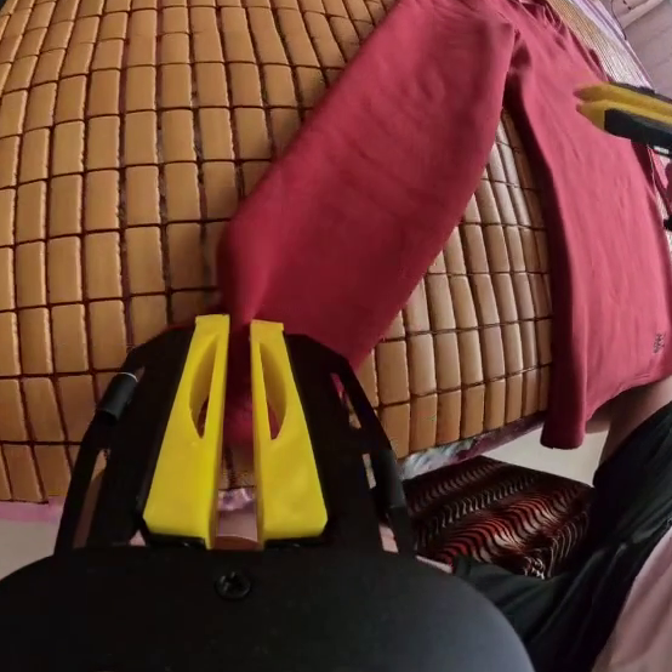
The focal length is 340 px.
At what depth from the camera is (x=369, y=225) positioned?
220 millimetres

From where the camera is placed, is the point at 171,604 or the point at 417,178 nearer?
the point at 171,604

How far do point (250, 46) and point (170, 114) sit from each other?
0.310 feet

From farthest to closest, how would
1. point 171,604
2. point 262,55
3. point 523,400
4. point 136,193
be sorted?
point 523,400, point 262,55, point 136,193, point 171,604

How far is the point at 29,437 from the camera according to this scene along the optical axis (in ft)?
0.483

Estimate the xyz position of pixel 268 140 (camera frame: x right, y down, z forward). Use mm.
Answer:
(-40, -133, 207)

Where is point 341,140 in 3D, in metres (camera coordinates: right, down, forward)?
(0.009, -0.131, 0.211)

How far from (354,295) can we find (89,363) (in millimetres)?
171

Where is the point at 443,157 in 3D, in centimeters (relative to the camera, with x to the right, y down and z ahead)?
(8.9, -13.3, 24.0)

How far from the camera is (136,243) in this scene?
17.4 centimetres

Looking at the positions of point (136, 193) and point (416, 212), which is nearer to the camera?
point (136, 193)

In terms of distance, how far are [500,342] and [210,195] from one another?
252 mm

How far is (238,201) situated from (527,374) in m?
0.280

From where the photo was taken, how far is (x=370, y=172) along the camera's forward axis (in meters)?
0.219

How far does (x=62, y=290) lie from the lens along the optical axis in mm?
156

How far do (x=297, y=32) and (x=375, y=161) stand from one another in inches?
5.69

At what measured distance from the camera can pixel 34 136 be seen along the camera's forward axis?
142 millimetres

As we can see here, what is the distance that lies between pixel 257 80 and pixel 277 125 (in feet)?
0.140

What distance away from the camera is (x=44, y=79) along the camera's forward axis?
140 millimetres

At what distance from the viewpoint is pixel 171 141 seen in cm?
18.1

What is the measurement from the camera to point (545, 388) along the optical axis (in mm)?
305

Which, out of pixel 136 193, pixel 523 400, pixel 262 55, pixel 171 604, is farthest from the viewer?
pixel 523 400

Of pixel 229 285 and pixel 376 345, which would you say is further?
pixel 376 345
